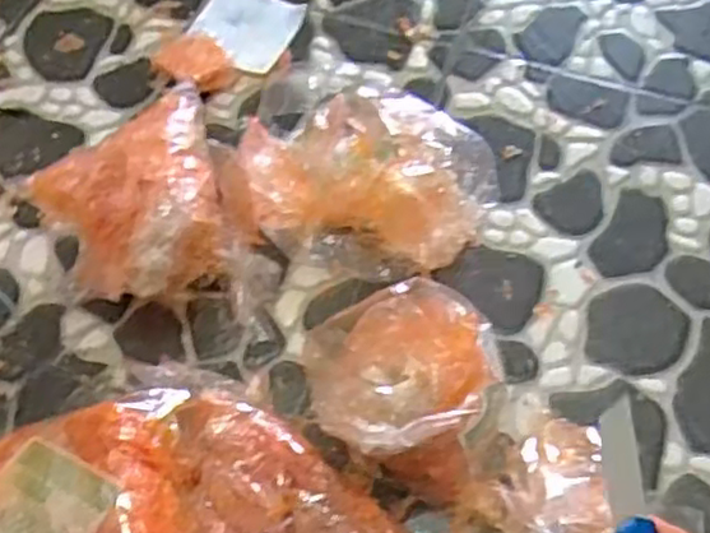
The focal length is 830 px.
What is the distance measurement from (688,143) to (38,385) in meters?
0.54

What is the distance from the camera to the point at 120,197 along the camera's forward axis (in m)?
0.57

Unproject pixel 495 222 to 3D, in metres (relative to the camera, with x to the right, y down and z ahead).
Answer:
(0.109, -0.034, 0.651)

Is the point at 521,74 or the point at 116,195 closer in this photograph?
the point at 116,195

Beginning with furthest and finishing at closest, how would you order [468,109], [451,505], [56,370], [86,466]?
1. [468,109]
2. [56,370]
3. [451,505]
4. [86,466]

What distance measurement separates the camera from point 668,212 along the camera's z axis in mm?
647

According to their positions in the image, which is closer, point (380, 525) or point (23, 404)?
point (380, 525)

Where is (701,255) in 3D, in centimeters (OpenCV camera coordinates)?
(26.0, -0.8, 62.7)

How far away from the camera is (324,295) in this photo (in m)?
0.63

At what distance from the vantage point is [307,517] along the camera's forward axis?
1.646 ft

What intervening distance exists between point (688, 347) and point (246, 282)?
12.68 inches

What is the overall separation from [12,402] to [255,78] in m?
0.33

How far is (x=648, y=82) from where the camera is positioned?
0.71 meters

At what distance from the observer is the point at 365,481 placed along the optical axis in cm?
57.0

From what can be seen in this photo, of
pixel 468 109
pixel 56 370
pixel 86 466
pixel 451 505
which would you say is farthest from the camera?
pixel 468 109

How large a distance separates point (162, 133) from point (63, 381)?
19.2cm

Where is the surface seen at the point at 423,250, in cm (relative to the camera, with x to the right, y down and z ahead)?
(4.8, -1.1, 58.5)

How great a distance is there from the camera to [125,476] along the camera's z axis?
0.48m

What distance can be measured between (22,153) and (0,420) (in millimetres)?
226

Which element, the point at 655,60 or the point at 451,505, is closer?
the point at 451,505

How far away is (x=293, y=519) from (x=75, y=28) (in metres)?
0.48

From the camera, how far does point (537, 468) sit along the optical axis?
0.52m

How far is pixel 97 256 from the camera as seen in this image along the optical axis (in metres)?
0.57
